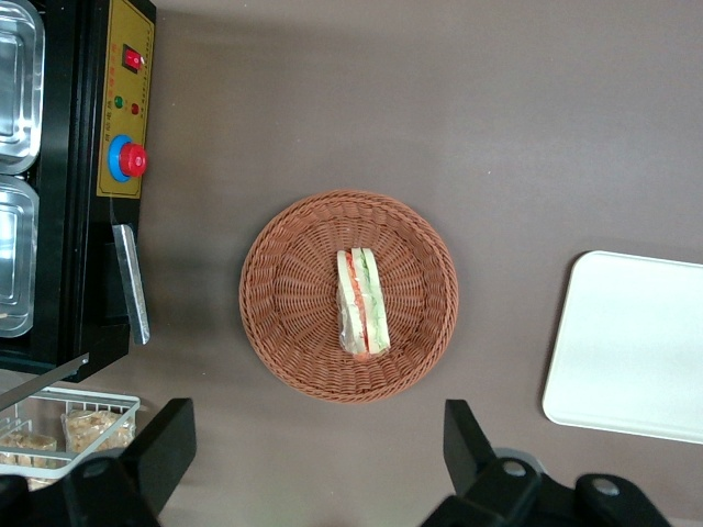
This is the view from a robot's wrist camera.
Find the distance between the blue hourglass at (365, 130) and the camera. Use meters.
No blue hourglass in this image.
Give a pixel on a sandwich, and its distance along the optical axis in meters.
(363, 302), 0.555 meters
